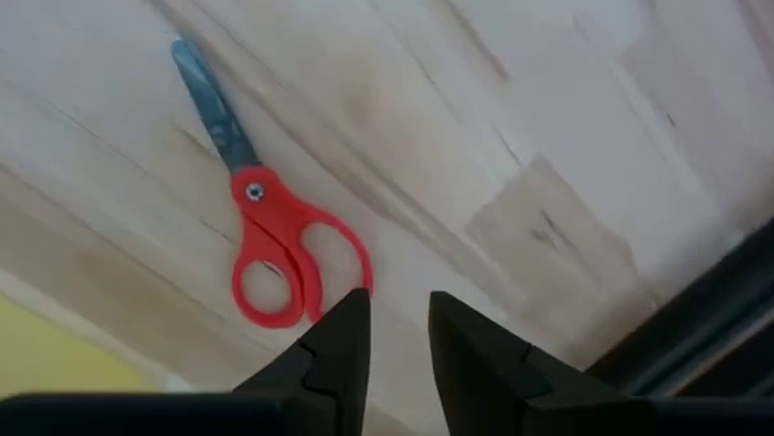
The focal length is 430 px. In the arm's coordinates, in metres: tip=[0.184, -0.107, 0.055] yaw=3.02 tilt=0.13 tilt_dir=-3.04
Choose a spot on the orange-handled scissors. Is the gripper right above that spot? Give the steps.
Orange-handled scissors: pixel (277, 215)
Where the gripper would land: (364, 222)
Gap right in the picture: about -0.034 m
Gap up in the picture: about 0.004 m
Picture right, in the arm's axes = (cos(yaw), sin(yaw)) = (cos(3.02), sin(3.02)) = (-0.993, 0.121)
Picture up, in the arm's axes = (-sin(yaw), cos(yaw)) = (-0.121, -0.993)
Move = gap right * picture right + gap up * picture up = -0.034 * (-0.993, 0.121) + 0.004 * (-0.121, -0.993) = (0.033, -0.008) m
Target = tip + move = (0.184, -0.107) + (0.033, -0.008) = (0.217, -0.115) m
Distance to move = sqrt(0.033^2 + (-0.008)^2) = 0.034 m
Lined up (within 0.02 m)? 0.034 >= 0.02, so no
